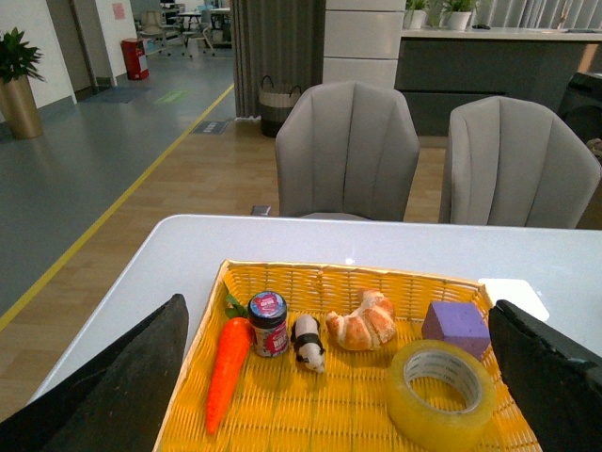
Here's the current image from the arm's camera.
[request] Could you work out how far sideways the hand must move to line up with the tape? (in meters) Digits only. Positive means right.
[reply] 0.13
[request] How far in front of the tool tip does the tape sit along the approach axis, ignoring sideways offset? (in meters) Digits only.
[reply] 0.15
[request] Robot, how far up or down in your own frame do you need to shift to line up with the tape? (in meters) Digits only. Use signs: + is down.
[reply] 0.28
